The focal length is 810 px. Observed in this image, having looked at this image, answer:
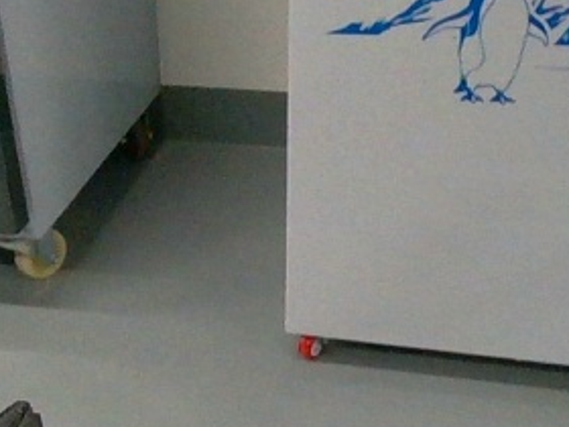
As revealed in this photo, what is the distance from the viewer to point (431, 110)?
2.365 ft

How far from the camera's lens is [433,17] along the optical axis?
682 mm

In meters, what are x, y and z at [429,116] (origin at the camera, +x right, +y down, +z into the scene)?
(0.128, -0.084, 0.723)

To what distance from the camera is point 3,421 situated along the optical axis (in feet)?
0.301

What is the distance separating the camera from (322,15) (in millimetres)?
699

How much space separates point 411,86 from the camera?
0.714 m

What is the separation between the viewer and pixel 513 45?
2.246 feet

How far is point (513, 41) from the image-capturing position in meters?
0.683

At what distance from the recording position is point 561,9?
66.0 centimetres

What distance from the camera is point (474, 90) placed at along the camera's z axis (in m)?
0.705
